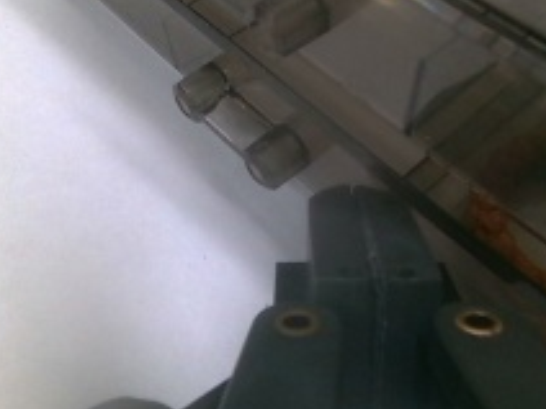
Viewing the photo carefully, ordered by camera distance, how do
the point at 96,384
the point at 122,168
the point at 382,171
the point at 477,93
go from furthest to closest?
1. the point at 122,168
2. the point at 96,384
3. the point at 382,171
4. the point at 477,93

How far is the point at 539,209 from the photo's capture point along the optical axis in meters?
0.066

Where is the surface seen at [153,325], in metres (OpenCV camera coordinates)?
(-0.025, 0.026, 0.121)

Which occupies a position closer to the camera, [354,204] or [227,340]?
[354,204]

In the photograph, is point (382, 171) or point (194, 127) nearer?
point (382, 171)

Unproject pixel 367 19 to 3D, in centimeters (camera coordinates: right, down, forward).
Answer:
(1.4, -2.8, 8.3)

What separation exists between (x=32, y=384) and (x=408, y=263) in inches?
3.35

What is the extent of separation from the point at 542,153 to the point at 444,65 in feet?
0.052

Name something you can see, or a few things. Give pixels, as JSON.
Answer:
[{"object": "clear bar handle", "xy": [240, 124]}]

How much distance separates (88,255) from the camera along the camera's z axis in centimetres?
13.1

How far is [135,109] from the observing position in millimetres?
152

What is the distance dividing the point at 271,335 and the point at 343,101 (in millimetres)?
39

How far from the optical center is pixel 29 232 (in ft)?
0.445

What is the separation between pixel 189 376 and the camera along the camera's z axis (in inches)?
4.54

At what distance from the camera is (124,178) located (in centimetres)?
14.1

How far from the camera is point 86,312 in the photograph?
0.124 metres

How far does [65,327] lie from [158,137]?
0.052 meters

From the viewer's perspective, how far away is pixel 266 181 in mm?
104
